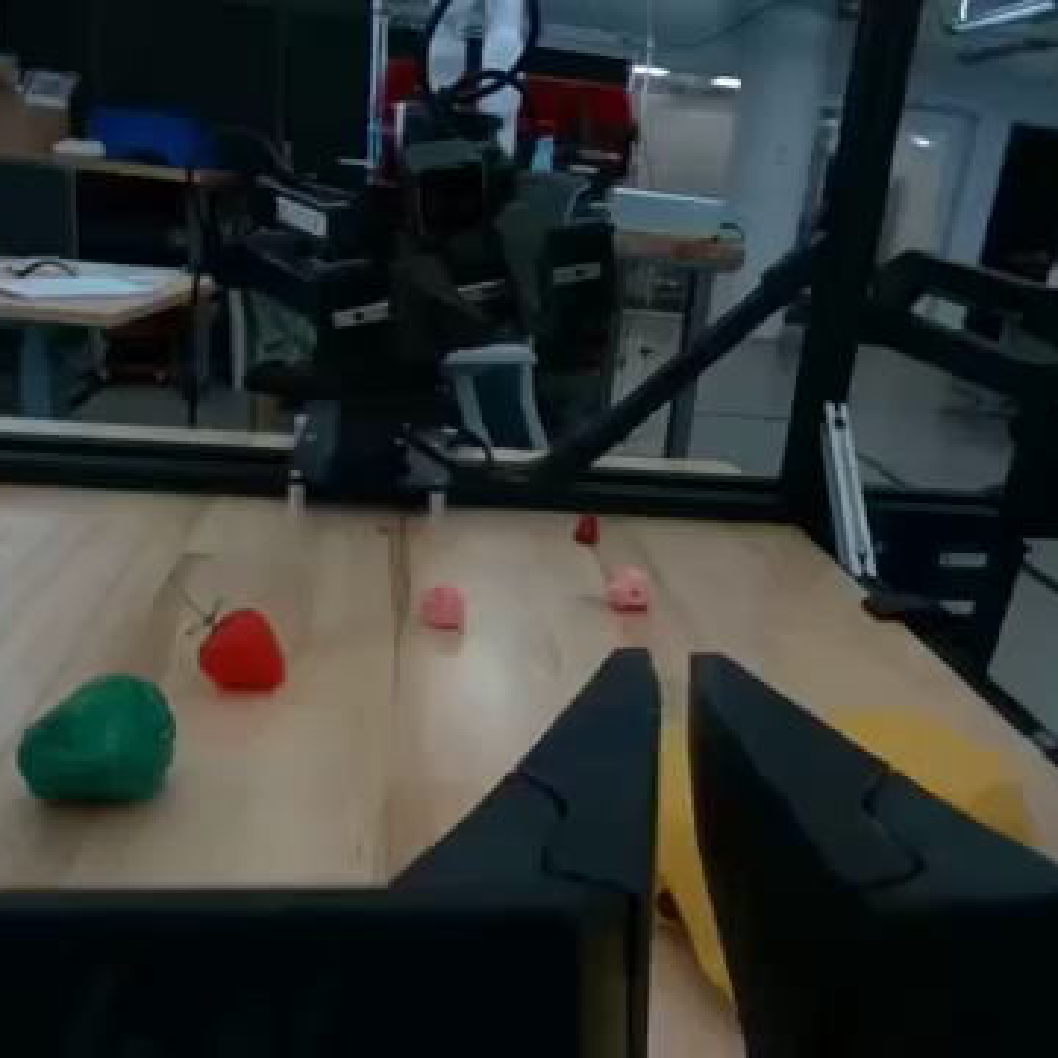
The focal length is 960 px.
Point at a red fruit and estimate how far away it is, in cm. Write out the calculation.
Pixel: (239, 656)
Opposite edges: (242, 609), (242, 689)
Apparent size = 689 − 609 = 80 px
Physical size ≈ 3.9 cm
Depth = focal length × physical size / apparent size = 960 × 3.9 / 80 = 46.8 cm
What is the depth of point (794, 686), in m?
0.535
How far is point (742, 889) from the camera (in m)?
0.082
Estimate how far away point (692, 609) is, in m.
0.621
